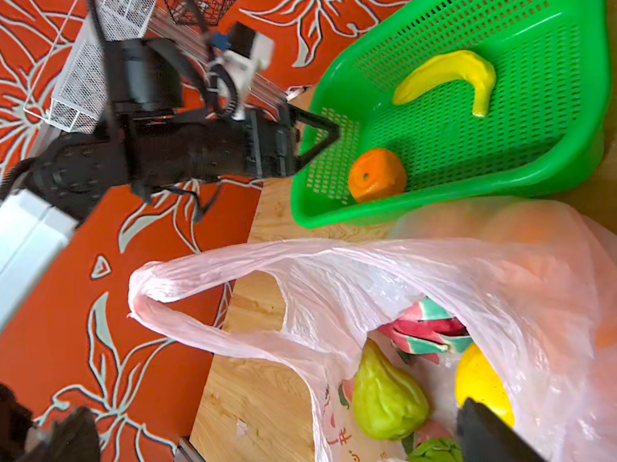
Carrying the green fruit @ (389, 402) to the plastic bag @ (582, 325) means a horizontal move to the right in the frame.
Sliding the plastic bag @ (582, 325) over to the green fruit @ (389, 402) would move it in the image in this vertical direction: down.
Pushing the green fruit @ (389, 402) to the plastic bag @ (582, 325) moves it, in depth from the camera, closer
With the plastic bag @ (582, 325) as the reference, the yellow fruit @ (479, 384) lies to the left in the picture.
